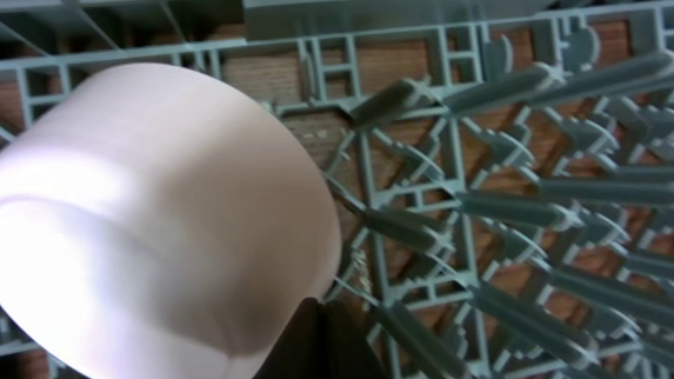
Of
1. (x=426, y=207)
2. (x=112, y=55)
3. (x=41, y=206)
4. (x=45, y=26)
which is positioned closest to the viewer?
(x=41, y=206)

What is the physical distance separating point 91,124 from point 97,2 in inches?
3.17

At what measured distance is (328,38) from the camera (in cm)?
19.9

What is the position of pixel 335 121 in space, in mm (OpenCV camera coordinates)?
(-1, -37, 207)

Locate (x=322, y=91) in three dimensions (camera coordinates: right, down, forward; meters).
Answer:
(-0.008, -0.052, 0.202)

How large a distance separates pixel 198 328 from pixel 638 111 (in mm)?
271

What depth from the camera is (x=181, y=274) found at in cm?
8.9

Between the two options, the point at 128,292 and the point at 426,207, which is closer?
the point at 128,292

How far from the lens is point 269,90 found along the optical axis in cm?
20.2

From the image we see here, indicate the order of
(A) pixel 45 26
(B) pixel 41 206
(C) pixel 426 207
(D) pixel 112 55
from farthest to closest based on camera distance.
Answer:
(C) pixel 426 207
(D) pixel 112 55
(A) pixel 45 26
(B) pixel 41 206

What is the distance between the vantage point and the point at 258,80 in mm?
201

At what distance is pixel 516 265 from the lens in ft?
0.769

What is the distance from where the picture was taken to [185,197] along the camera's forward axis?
0.089m

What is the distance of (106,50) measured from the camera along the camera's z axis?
0.591 ft

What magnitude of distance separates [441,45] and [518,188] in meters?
0.096

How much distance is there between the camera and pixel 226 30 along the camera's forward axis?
0.192 metres

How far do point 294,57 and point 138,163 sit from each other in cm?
13.7

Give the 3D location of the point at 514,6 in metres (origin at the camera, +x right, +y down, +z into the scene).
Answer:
(0.091, -0.094, 0.195)

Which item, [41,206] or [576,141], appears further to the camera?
[576,141]

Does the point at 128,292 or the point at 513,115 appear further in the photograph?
the point at 513,115

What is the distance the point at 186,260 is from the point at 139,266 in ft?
0.037

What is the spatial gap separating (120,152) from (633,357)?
311 millimetres

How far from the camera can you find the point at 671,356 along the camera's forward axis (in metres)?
0.242
